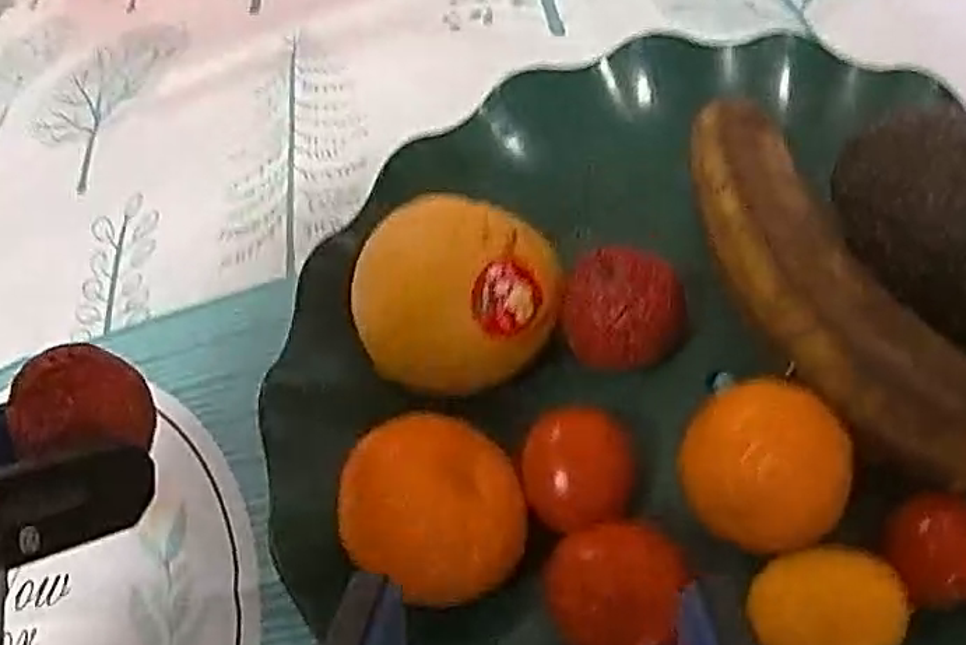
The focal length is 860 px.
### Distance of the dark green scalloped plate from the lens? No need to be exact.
27 centimeters

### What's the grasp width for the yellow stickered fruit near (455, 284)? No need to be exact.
5 centimeters

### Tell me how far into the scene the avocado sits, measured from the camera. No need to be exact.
19 centimeters

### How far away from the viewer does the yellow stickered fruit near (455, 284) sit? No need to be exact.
21 centimeters

